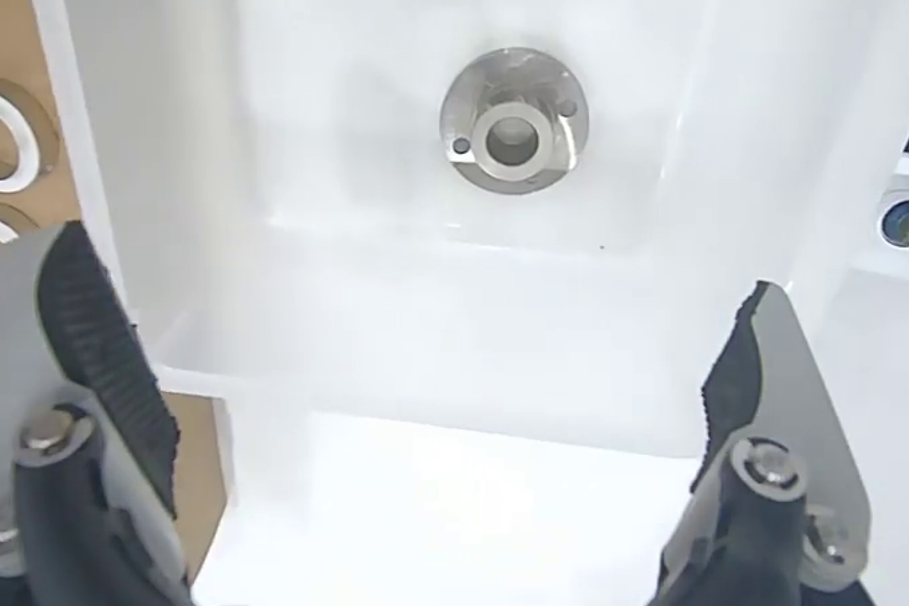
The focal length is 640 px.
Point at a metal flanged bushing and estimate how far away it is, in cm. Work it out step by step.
Position in the image: (513, 119)
Edges: (441, 120), (588, 120)
Apparent size = 588 - 441 = 147 px
Physical size ≈ 5.5 cm
Depth = focal length · physical size / apparent size = 640 · 5.5 / 147 = 23.9 cm
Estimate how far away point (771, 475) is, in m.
0.079
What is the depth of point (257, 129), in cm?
26.3
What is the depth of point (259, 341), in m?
0.238
